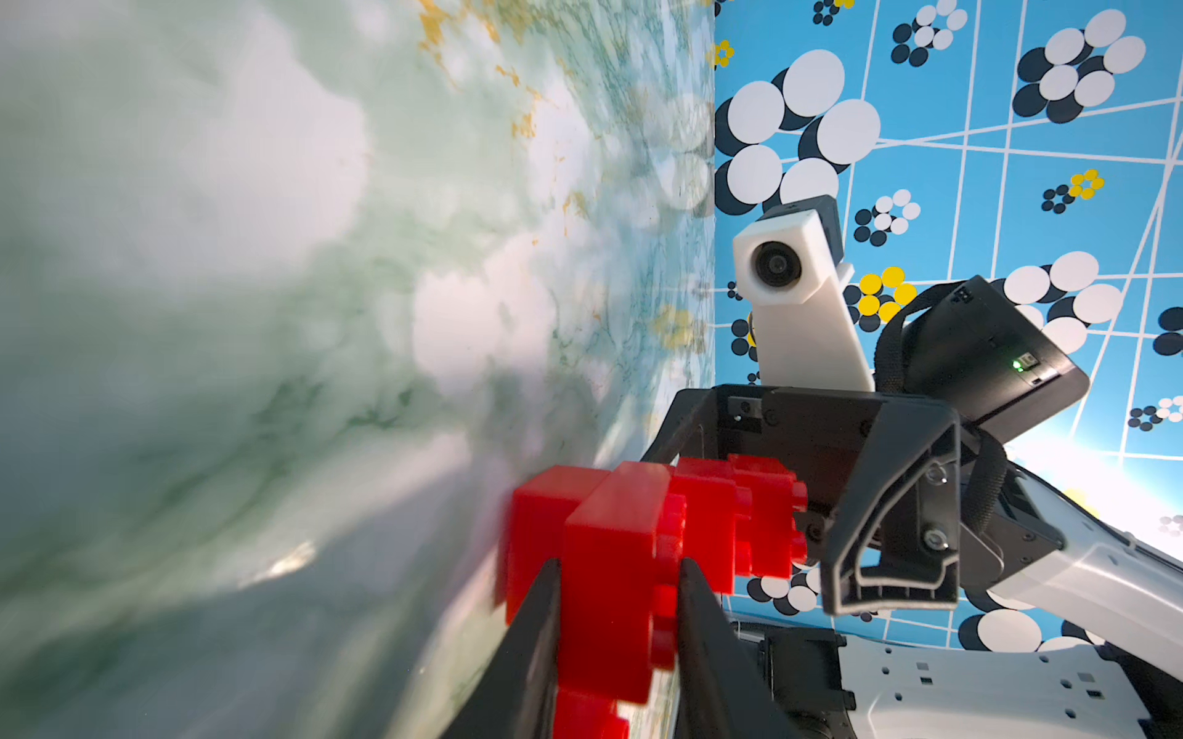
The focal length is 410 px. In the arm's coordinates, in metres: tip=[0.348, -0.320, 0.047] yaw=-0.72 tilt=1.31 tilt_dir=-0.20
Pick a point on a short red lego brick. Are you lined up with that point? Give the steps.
Short red lego brick: at (610, 537)
Spot straight below the gripper: (490, 562)
Offset right in the picture ~ -0.008 m, after correcting for the viewing angle (in raw pixels, the point is right of the landing spot)
Offset up in the picture ~ 0.013 m
Picture right, in the arm's axes = (cos(yaw), sin(yaw)) = (cos(-0.72), sin(-0.72)) = (0.752, -0.659)
Picture up, in the arm's axes = (-sin(yaw), cos(yaw)) = (0.659, 0.752)
Move = offset right * picture right + offset up * picture up = -0.008 * (0.752, -0.659) + 0.013 * (0.659, 0.752) = (0.003, 0.015) m
Target = tip + move = (0.348, -0.320) + (0.003, 0.015) = (0.351, -0.305) m
Length of the move = sqrt(0.003**2 + 0.015**2) = 0.015 m
Lined up (within 0.02 m)? 0.015 < 0.02, so yes
